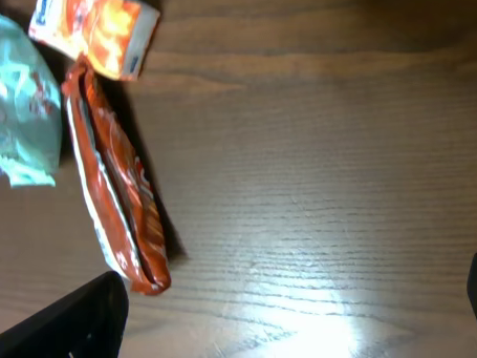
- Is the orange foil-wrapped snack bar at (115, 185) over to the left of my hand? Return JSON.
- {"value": true}
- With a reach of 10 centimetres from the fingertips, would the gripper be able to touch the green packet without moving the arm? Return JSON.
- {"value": false}
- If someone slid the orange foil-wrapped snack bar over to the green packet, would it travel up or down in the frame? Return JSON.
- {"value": "up"}
